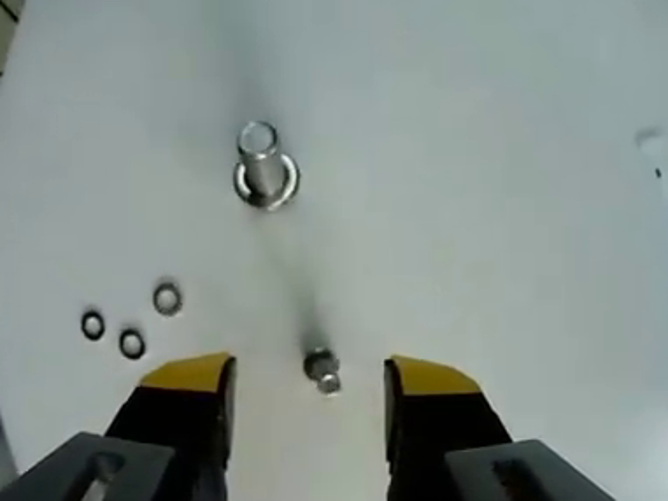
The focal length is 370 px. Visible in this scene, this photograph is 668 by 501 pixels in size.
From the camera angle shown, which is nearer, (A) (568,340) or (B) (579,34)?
(A) (568,340)

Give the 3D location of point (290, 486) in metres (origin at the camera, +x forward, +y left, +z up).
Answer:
(0.187, 0.021, -0.140)

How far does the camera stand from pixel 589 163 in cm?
24.0

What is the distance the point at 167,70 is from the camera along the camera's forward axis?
221mm

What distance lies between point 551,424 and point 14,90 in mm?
492

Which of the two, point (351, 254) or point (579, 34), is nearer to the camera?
point (351, 254)

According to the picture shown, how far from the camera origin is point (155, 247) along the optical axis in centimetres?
20.2

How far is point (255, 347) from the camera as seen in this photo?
199 mm

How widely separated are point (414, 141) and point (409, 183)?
0.029 metres

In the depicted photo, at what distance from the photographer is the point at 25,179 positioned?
19.8 cm

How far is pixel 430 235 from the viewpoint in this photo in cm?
21.8

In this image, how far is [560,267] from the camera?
0.731ft

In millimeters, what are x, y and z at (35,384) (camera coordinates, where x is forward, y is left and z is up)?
(178, 192, -99)

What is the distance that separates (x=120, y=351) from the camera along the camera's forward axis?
190 mm

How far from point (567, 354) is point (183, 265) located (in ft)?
0.839

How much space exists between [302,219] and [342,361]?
84mm

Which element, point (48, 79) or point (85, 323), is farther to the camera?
point (48, 79)

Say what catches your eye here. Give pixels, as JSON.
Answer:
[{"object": "small bolt", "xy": [323, 370]}]
